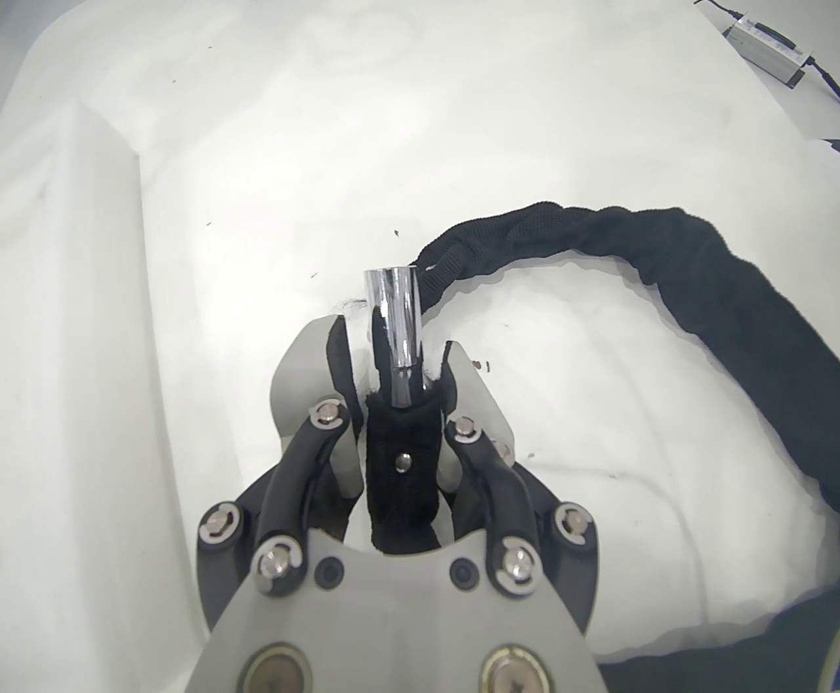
How long is it, the metal cylinder? Use a full sentence.
The longest visible dimension of the metal cylinder is 2 in.
